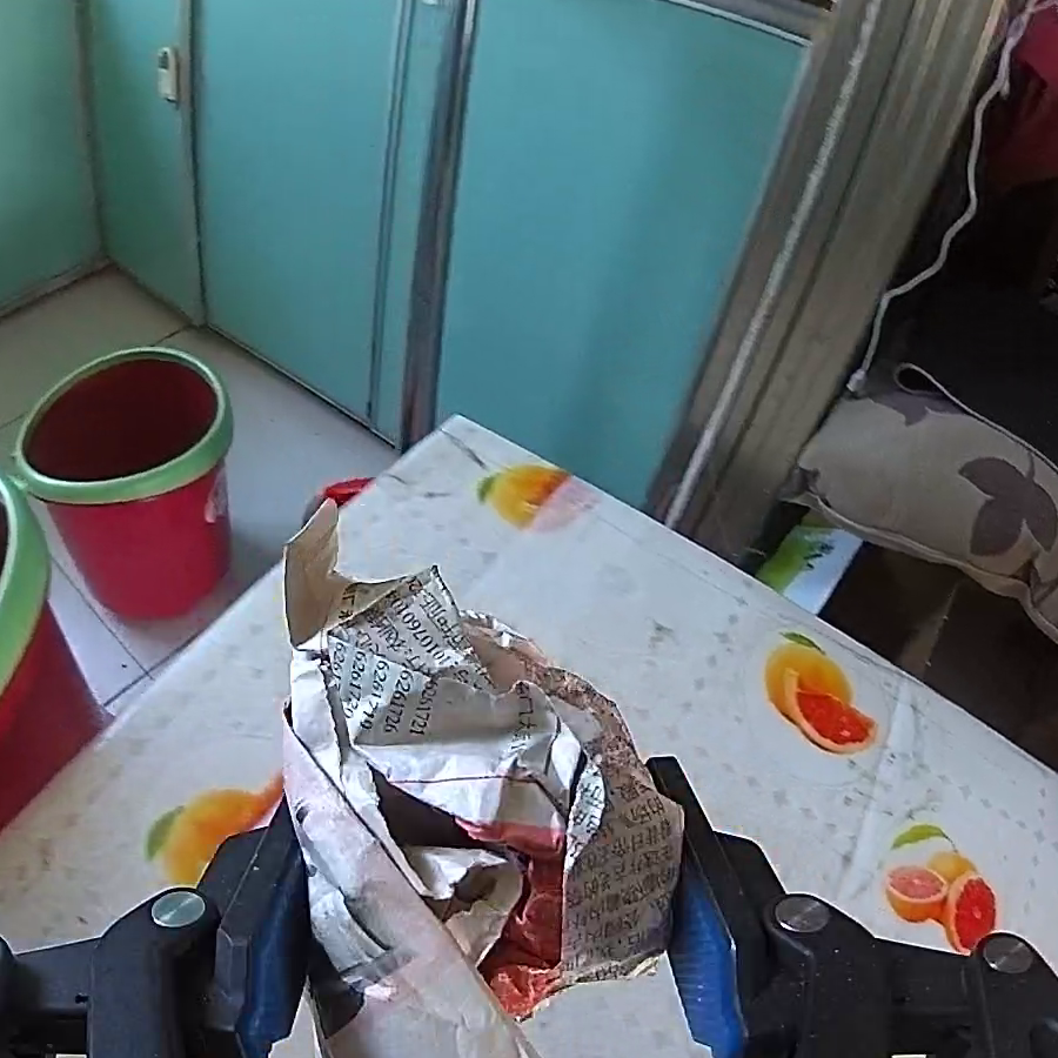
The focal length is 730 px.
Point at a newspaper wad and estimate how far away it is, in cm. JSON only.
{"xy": [489, 838], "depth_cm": 8.3}
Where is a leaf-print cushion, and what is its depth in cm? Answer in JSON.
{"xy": [901, 440], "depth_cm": 52.6}
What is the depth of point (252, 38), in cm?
70.8
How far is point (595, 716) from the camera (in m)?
0.09
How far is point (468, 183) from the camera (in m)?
0.67
